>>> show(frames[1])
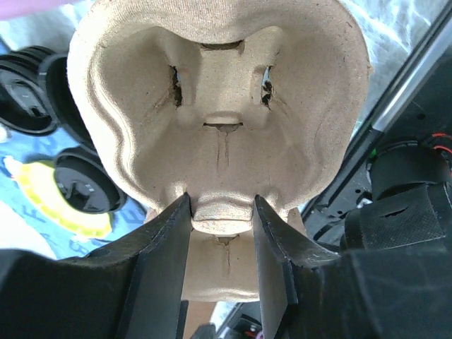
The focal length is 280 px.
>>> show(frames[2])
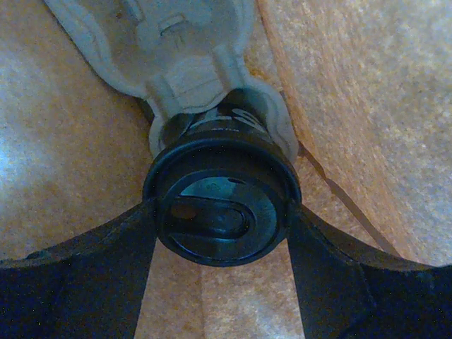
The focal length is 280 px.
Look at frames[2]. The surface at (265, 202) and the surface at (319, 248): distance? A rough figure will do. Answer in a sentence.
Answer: The distance of the surface at (265, 202) from the surface at (319, 248) is about 55mm.
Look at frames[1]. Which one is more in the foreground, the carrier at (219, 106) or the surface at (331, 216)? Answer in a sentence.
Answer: Of the carrier at (219, 106) and the surface at (331, 216), the lower depth value goes to the carrier at (219, 106).
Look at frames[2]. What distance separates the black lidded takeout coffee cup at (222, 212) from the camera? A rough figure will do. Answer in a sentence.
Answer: The camera is separated from the black lidded takeout coffee cup at (222, 212) by 139mm.
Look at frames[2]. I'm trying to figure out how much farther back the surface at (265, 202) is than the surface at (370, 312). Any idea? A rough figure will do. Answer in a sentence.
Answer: Taking the surface at (370, 312) as the reference, the surface at (265, 202) is farther away by 91mm.
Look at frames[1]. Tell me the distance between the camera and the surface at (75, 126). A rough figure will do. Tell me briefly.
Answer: The camera depth at the surface at (75, 126) is 238mm.
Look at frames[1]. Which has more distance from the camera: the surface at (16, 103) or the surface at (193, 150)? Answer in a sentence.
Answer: From the camera's viewpoint, the farther of the surface at (193, 150) and the surface at (16, 103) is the surface at (16, 103).
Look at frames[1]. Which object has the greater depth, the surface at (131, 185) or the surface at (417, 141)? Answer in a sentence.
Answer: In terms of distance to the camera, between the surface at (131, 185) and the surface at (417, 141) the larger belongs to the surface at (417, 141).
